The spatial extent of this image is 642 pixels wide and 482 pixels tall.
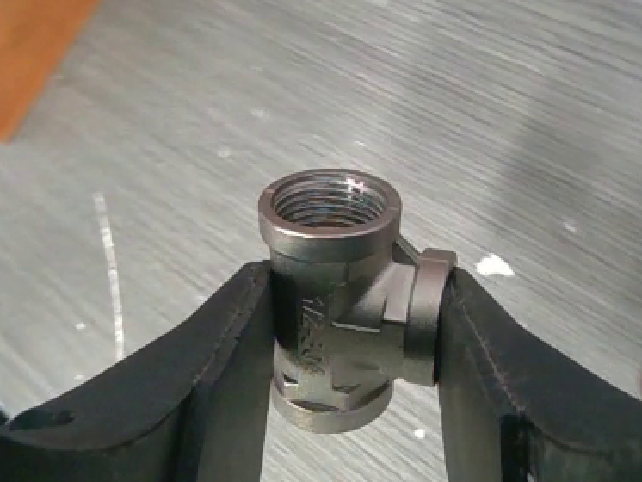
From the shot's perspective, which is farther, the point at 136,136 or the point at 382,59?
the point at 136,136

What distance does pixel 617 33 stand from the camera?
20.7 centimetres

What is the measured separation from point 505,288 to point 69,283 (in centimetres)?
20.6

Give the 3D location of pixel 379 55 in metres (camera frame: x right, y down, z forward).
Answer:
(0.020, -0.063, 0.250)

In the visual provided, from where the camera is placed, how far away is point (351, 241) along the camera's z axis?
12.6cm

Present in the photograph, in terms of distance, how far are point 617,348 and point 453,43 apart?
0.107 m

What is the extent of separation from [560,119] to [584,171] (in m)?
0.017

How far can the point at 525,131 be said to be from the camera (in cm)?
22.4

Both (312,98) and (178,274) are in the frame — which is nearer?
(312,98)

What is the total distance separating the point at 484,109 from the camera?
0.231 m

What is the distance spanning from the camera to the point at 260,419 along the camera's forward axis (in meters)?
0.126

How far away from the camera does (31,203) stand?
0.357 metres

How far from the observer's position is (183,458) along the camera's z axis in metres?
0.077

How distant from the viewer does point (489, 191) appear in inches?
9.13

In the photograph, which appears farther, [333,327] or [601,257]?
[601,257]

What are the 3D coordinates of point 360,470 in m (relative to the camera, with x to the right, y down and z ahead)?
(0.015, 0.080, 0.265)

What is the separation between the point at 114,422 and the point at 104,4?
286mm

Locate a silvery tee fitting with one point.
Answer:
[334, 228]
